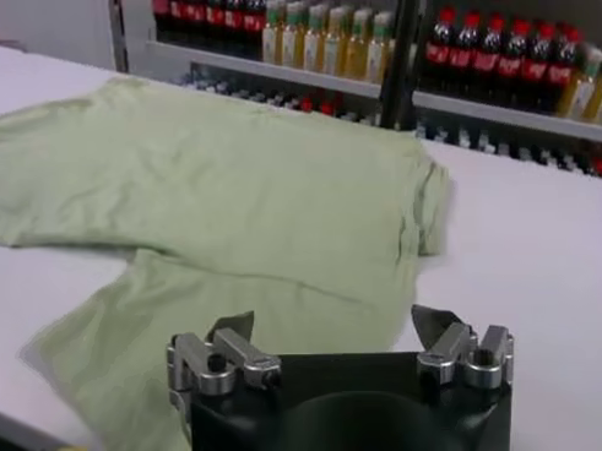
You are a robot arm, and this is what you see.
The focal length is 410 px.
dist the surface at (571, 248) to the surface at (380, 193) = 0.21 m.
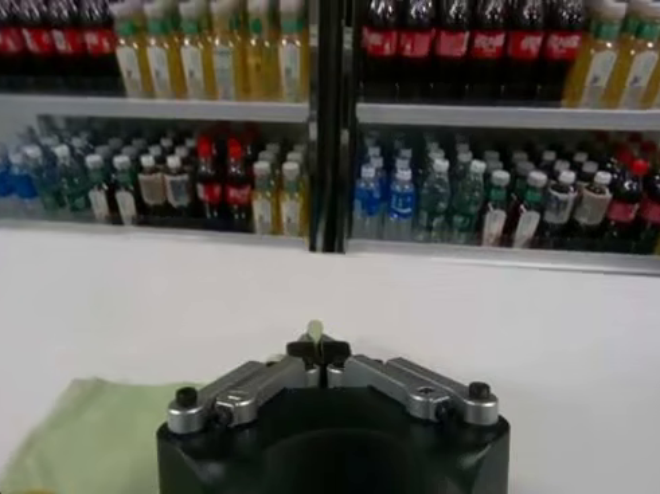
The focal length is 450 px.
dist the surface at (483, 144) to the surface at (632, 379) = 1.03 m.
